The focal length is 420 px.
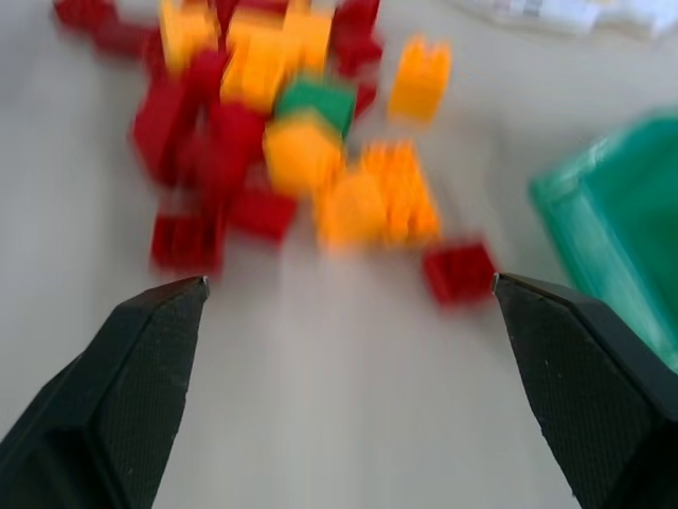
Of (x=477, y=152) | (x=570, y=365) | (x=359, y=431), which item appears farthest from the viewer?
(x=477, y=152)

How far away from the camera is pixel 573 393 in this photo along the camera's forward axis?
2.82 inches

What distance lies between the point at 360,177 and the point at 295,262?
50 millimetres

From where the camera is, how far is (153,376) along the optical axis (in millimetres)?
70

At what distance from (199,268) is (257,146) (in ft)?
0.22

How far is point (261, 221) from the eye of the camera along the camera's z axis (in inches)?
7.30

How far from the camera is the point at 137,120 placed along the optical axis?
0.20 metres

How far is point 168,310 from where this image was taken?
0.08 meters

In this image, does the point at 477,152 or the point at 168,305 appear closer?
the point at 168,305

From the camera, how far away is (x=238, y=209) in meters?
0.19

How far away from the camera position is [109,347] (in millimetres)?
66

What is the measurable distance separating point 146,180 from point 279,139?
0.07m

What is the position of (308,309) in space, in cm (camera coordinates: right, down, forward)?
(-1.1, 2.5, 18.9)

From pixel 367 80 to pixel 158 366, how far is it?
0.779ft

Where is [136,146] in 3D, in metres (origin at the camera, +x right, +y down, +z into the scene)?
(-0.092, -0.050, 0.194)

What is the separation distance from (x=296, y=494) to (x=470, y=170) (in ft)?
0.60

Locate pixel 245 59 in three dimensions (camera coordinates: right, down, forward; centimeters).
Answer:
(-4.6, -10.0, 21.4)

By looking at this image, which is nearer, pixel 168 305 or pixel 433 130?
pixel 168 305

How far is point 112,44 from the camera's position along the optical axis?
24.2cm

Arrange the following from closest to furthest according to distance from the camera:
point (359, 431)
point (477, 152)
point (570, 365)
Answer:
point (570, 365) → point (359, 431) → point (477, 152)

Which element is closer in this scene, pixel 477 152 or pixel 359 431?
pixel 359 431

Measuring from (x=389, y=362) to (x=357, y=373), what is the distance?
15 mm

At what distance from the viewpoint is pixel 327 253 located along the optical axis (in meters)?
0.20
